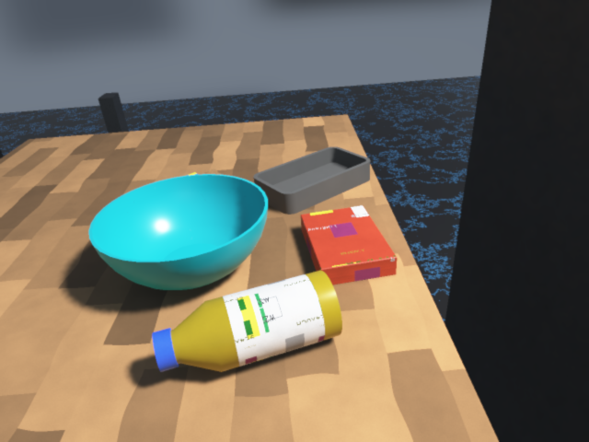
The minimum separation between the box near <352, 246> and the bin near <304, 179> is 4.2 cm.
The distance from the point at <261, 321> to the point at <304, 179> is 33.9 cm.
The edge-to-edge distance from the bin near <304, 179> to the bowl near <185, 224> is 6.0 cm.
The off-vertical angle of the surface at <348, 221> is 90 degrees.
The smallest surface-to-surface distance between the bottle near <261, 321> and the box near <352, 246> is 2.9 cm.
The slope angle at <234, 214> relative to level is 55 degrees.
